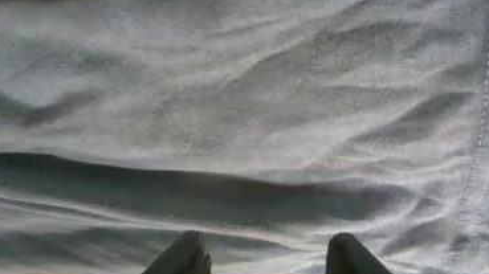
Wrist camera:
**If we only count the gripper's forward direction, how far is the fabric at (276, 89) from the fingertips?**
Approximately 5.3 cm

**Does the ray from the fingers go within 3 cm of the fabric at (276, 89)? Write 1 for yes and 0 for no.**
1

